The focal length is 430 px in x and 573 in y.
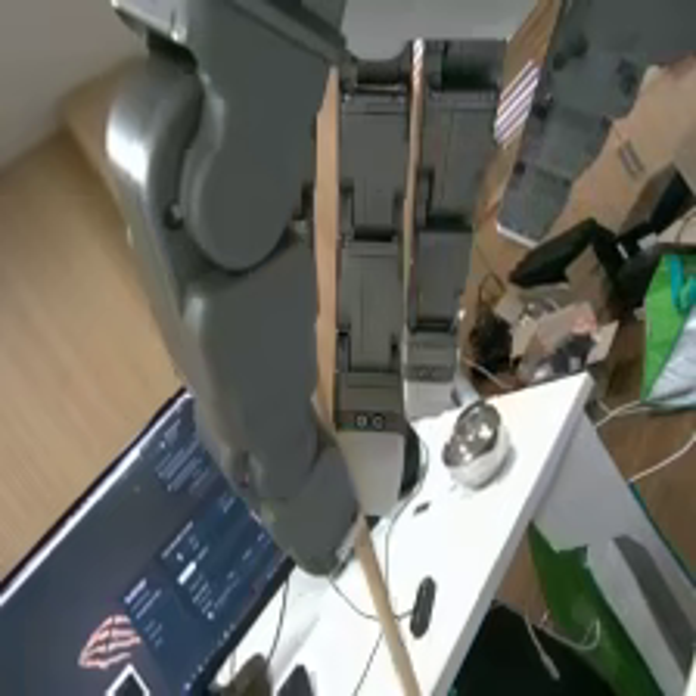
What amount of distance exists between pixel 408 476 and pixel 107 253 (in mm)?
2234

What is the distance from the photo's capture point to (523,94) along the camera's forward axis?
265.2 cm

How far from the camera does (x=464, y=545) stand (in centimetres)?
59.9

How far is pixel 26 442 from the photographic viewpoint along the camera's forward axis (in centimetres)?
218.5

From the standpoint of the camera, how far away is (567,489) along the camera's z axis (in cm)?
62.9

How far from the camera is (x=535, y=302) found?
251.3cm

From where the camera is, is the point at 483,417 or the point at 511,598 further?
the point at 511,598

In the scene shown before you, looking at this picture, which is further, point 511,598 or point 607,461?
point 511,598

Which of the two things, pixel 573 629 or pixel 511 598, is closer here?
pixel 573 629

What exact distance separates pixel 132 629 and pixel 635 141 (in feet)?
9.596

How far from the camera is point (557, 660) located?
0.690 metres

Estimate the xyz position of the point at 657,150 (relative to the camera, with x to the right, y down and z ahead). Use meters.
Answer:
(1.725, -0.834, 2.389)

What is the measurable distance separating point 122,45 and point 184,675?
2.359m

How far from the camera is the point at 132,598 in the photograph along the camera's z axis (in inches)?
28.26

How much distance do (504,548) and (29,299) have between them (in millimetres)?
2594

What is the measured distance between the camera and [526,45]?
2639 millimetres

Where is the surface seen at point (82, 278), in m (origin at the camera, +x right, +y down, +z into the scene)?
(-1.496, -0.284, 2.341)
